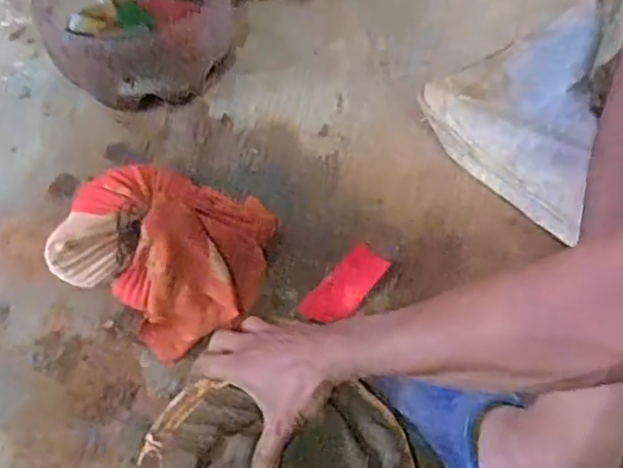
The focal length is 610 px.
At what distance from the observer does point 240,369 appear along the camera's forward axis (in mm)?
537

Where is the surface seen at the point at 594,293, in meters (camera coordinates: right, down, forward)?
(0.159, 0.033, 0.351)

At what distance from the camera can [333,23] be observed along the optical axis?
2.956 ft

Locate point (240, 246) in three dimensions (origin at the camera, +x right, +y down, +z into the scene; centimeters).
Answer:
(-7.7, 1.4, 66.4)

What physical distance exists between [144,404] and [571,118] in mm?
621

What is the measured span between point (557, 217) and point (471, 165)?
0.117 m

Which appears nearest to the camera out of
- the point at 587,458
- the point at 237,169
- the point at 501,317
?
the point at 501,317

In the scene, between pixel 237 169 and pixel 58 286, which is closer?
pixel 58 286

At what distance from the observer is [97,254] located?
61.4cm

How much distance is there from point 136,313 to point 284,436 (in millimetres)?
226

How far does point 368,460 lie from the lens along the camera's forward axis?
523 millimetres

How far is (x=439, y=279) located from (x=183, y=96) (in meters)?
0.405

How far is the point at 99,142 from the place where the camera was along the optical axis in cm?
78.2

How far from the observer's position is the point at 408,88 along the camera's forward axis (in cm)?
85.4

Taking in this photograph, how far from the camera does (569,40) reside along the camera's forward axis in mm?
864

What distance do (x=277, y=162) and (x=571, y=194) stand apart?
1.142 feet

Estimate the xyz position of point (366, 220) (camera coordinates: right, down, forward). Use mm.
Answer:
(64, -16, 716)

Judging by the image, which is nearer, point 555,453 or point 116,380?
point 555,453

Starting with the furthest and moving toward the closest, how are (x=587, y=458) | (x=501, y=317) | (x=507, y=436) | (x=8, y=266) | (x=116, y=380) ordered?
1. (x=8, y=266)
2. (x=116, y=380)
3. (x=507, y=436)
4. (x=587, y=458)
5. (x=501, y=317)

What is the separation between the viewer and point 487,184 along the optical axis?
75.2cm

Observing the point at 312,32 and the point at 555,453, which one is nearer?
the point at 555,453

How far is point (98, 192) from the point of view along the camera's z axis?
2.147ft

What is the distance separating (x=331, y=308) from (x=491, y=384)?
26.3cm
